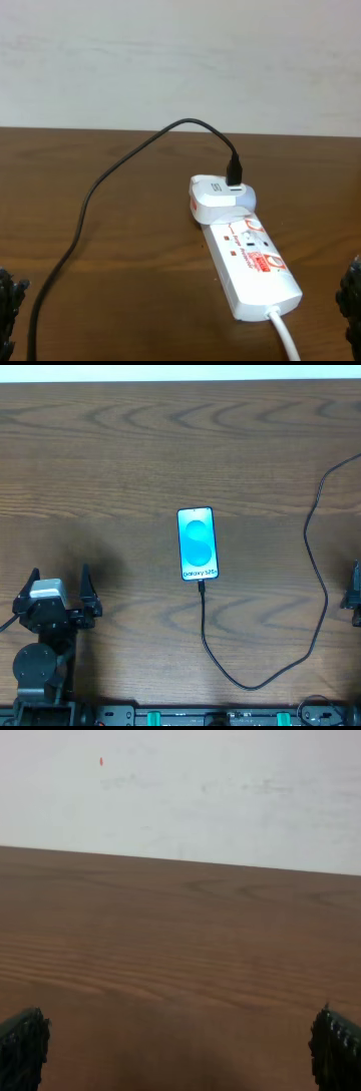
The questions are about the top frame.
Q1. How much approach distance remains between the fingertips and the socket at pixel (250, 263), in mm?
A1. ~173 millimetres

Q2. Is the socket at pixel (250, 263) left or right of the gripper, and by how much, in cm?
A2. right 7.4 centimetres

